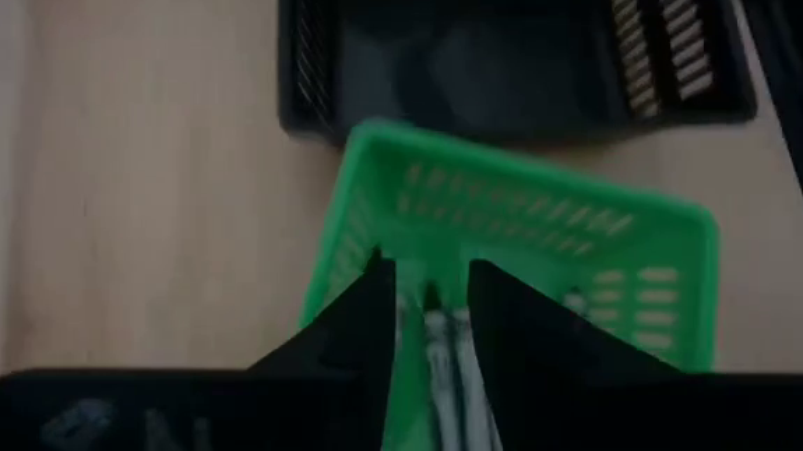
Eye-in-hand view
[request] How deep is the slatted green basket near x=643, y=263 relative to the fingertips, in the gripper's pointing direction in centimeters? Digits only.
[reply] 4.0
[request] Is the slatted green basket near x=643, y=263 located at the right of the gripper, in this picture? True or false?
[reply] true
